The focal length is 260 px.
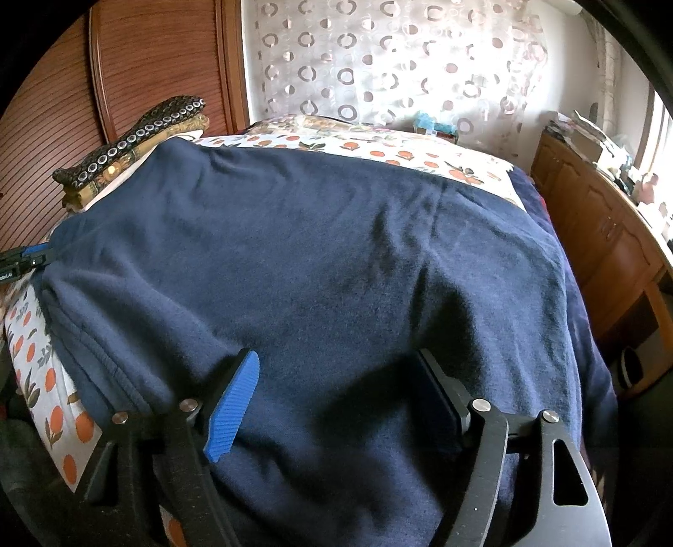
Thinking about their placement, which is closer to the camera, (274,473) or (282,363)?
(274,473)

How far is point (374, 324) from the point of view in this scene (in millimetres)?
132

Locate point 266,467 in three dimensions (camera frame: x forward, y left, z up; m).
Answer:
(0.085, 0.027, -0.071)

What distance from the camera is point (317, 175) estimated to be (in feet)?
0.707

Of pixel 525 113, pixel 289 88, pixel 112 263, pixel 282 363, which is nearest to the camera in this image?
pixel 282 363

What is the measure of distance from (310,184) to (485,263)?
0.150 meters

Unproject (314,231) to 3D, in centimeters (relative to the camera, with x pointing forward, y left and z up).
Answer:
(17.7, 1.4, 3.9)

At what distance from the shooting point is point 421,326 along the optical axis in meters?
0.128

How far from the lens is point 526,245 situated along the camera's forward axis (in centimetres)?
16.3

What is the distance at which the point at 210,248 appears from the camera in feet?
0.553

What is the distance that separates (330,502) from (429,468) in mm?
41

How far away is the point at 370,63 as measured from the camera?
1.374 metres

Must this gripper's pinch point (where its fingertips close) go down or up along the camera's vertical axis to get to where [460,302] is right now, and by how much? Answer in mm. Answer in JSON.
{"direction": "up", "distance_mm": 29}

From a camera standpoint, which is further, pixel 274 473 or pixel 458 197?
pixel 458 197

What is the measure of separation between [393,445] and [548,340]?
0.112 metres

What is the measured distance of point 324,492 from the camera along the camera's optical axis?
0.258 feet

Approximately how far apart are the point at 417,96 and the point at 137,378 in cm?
214.0

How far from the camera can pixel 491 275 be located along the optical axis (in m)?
0.147

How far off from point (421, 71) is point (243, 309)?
2074 millimetres

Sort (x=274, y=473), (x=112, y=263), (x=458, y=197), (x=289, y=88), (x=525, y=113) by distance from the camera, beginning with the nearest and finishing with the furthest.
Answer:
1. (x=274, y=473)
2. (x=112, y=263)
3. (x=458, y=197)
4. (x=525, y=113)
5. (x=289, y=88)

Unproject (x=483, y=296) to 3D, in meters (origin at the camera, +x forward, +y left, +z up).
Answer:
(0.132, -0.083, -0.004)

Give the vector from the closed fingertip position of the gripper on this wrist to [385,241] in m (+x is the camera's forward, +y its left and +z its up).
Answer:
(0.036, -0.031, 0.067)

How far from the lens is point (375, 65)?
1379 millimetres

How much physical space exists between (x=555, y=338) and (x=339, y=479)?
143 mm

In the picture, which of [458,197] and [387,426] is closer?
[387,426]

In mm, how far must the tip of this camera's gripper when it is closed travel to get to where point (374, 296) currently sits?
40

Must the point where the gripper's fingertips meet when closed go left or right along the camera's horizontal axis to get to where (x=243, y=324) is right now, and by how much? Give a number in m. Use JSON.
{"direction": "left", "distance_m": 0.049}
